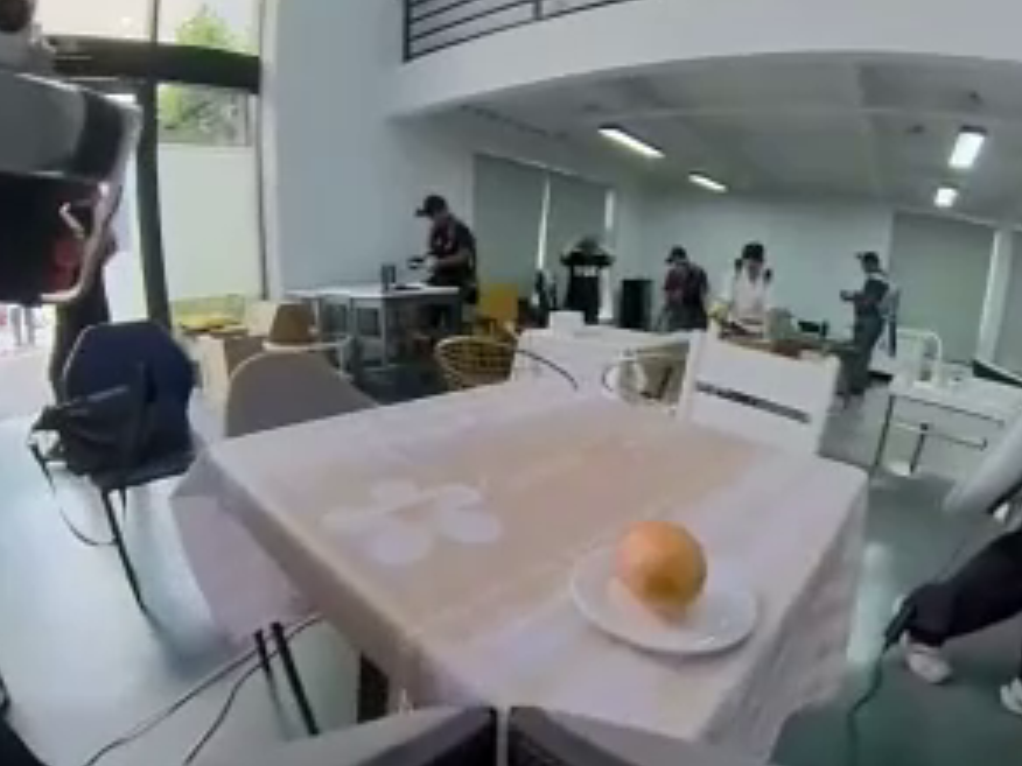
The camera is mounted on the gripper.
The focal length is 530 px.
[request] Estimate depth: the food. Give it in centimeters. Leave out the unit.
[reply] 37.9
[request] Ignore everything else; how wide is the food? Give it in centimeters. Leave out the unit.
[reply] 7.5
